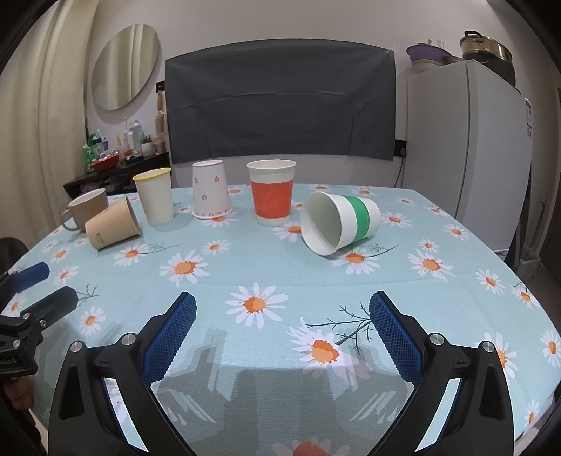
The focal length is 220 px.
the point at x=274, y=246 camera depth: 11 in
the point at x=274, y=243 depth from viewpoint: 11 in
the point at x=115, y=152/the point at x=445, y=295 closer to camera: The point at x=445, y=295
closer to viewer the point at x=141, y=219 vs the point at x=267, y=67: The point at x=141, y=219
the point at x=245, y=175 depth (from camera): 41 in
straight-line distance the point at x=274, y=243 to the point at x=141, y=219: 11 in
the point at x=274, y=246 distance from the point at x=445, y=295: 9 in
